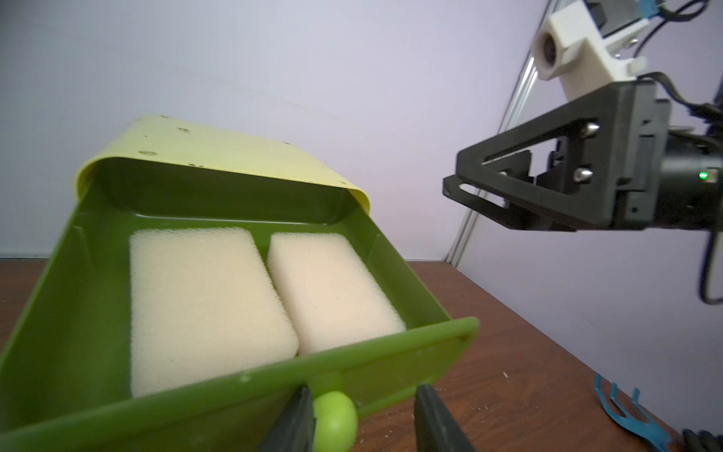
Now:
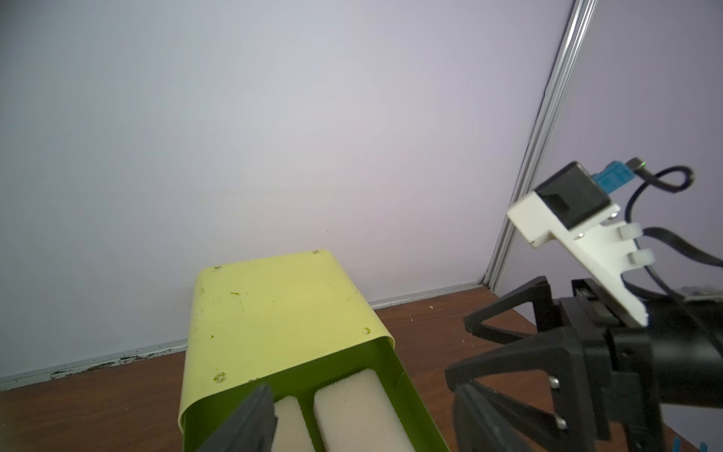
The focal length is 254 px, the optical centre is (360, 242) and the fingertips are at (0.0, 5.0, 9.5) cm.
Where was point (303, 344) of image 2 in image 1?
[261, 166]
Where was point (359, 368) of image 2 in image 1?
[327, 230]
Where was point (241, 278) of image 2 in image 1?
[194, 127]
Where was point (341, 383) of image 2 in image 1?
[305, 235]
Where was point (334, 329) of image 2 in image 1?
[302, 172]
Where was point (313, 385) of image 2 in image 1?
[267, 225]
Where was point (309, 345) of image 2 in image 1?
[268, 168]
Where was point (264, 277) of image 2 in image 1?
[222, 134]
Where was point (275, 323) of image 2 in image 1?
[230, 151]
